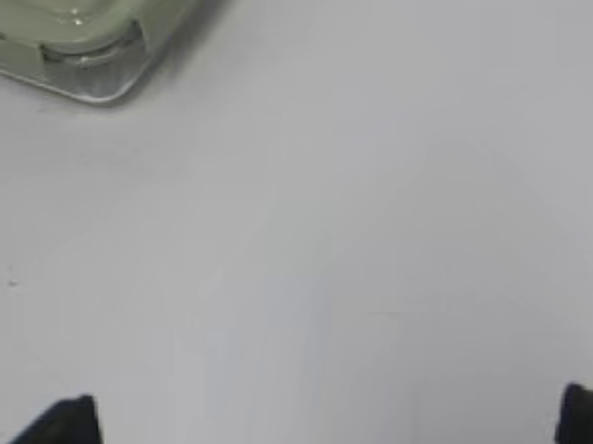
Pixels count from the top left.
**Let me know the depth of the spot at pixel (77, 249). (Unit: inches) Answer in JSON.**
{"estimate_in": 16.6}

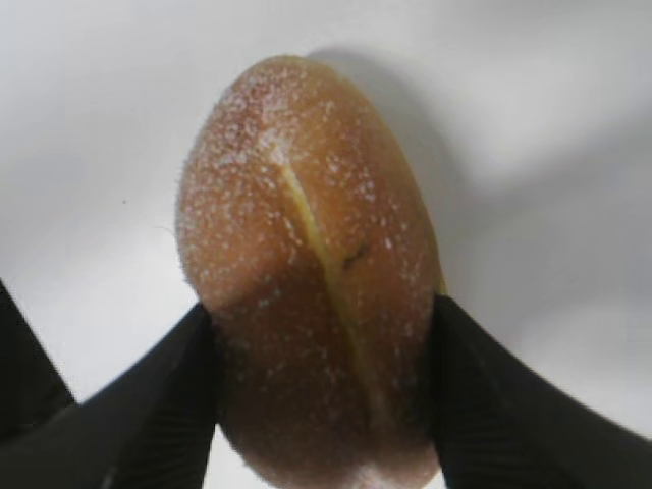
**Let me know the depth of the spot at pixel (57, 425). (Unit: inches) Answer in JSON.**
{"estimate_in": 2.8}

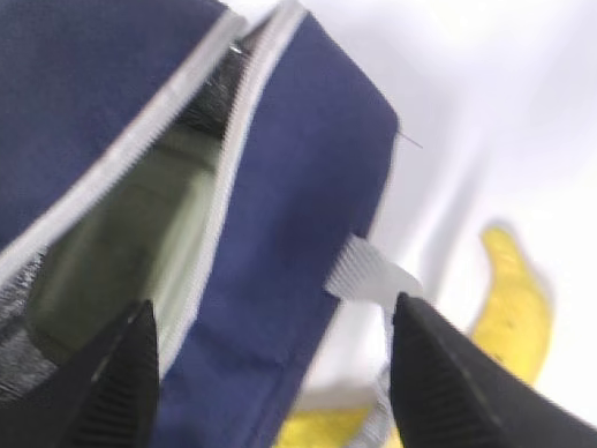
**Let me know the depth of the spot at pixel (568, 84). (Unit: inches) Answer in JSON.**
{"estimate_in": 10.7}

